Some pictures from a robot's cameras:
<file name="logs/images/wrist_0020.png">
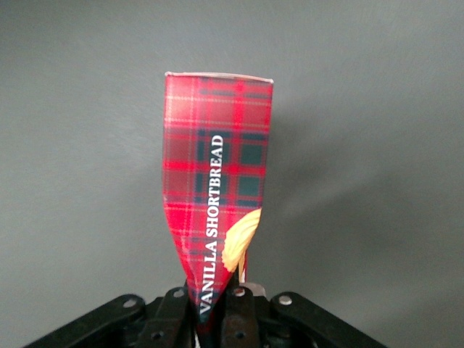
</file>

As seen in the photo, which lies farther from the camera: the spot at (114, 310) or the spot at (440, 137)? the spot at (440, 137)
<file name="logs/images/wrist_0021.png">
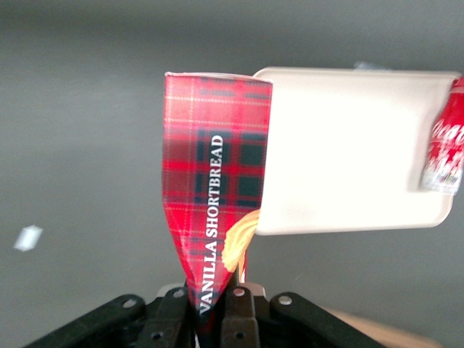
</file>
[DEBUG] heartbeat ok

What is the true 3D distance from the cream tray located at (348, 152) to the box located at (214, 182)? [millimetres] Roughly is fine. about 428 mm
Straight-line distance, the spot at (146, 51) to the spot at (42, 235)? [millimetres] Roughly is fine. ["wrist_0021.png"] about 326 mm
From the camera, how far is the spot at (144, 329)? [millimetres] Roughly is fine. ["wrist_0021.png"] about 87 mm
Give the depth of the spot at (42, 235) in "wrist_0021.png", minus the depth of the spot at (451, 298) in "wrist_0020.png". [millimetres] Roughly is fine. 161 mm
